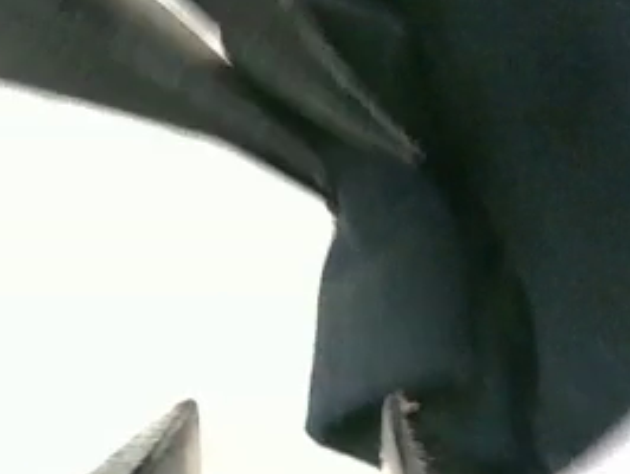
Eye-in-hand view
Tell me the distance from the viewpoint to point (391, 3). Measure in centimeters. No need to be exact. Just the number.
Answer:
17
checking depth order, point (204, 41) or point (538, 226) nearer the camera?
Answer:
point (204, 41)
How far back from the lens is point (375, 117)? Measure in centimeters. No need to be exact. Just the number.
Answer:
15
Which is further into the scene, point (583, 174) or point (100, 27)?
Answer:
point (583, 174)
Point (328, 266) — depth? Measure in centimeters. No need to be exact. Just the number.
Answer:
17
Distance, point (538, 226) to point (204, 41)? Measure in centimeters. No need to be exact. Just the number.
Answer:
7
